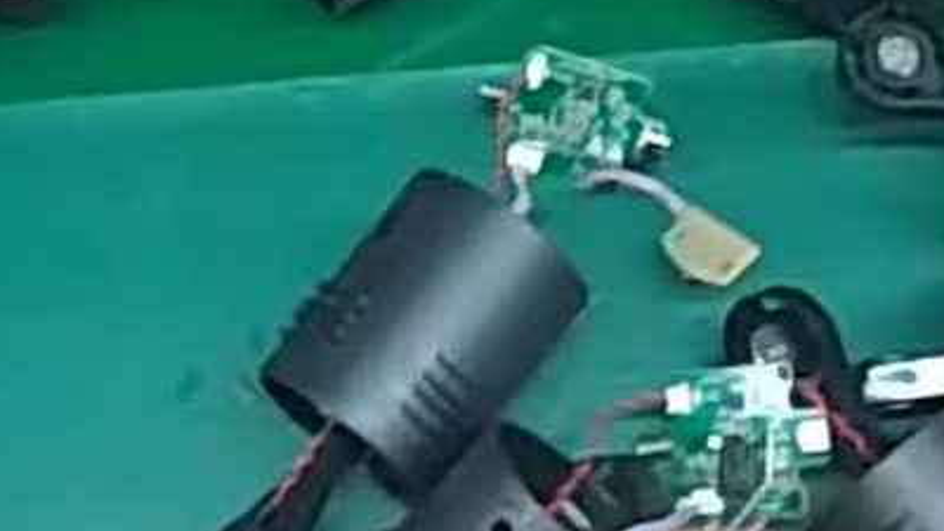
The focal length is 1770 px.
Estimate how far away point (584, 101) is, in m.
0.473
